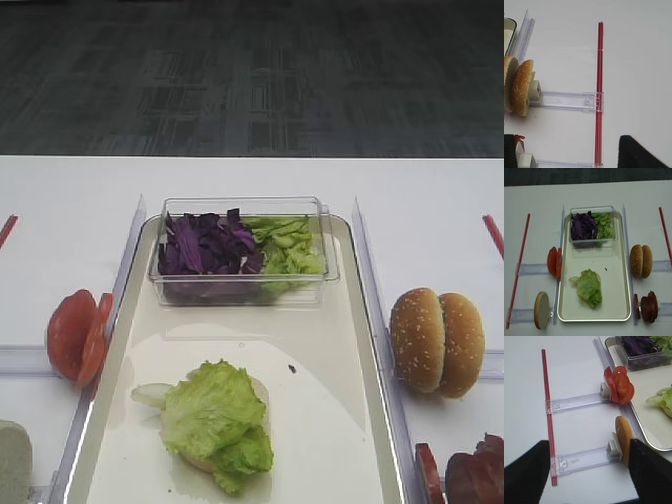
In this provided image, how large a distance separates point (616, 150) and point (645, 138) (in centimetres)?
5.2

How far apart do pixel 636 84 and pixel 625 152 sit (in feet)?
1.140

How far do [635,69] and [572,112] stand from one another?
6.21 inches

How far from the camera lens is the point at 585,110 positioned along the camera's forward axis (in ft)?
1.321

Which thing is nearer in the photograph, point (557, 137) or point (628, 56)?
point (557, 137)

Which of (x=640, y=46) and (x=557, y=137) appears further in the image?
(x=640, y=46)

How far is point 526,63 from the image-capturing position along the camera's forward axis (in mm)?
360

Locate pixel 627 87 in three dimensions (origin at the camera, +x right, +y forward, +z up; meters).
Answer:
(0.073, 0.439, -0.006)

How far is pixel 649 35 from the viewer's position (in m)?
0.533

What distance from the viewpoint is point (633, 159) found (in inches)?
3.81

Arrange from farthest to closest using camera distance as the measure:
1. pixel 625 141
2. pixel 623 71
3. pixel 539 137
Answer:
pixel 623 71 > pixel 539 137 > pixel 625 141

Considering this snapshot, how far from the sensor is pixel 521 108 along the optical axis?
0.343 meters

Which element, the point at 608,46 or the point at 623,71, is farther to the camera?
the point at 608,46

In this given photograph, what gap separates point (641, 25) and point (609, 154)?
324 mm

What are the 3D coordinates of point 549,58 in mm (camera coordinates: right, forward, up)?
(-79, 479, 54)

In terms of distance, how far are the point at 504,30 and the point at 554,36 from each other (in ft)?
0.388

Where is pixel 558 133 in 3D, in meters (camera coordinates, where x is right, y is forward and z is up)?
(-0.047, 0.373, -0.080)

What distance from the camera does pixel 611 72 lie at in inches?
18.16

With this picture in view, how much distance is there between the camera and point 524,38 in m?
0.516

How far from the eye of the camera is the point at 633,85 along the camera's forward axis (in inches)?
17.36

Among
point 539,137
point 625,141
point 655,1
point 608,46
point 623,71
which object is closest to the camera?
point 625,141

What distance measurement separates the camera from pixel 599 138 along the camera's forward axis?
0.371 meters

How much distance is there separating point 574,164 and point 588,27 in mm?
322
